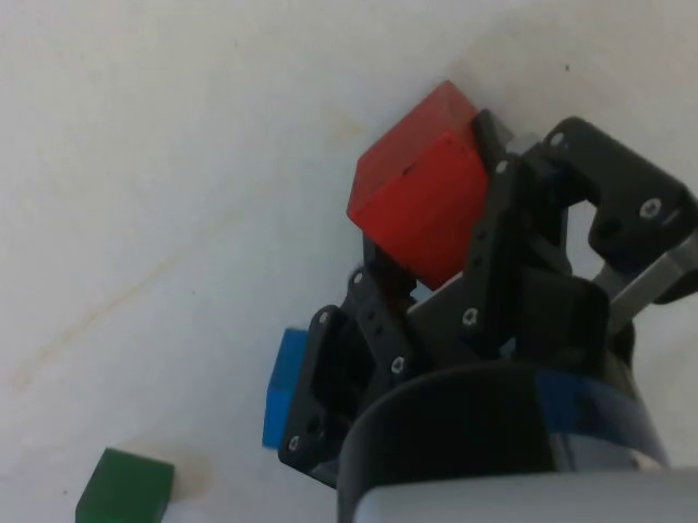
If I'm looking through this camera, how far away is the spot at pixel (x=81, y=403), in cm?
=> 44.1 centimetres
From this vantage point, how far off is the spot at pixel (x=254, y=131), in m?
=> 0.313 metres
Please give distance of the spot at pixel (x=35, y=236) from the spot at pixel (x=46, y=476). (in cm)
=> 22.1 centimetres
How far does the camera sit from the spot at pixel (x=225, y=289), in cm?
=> 37.1 centimetres
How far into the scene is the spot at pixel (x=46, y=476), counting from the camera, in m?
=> 0.494 metres
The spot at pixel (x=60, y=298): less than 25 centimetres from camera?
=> no
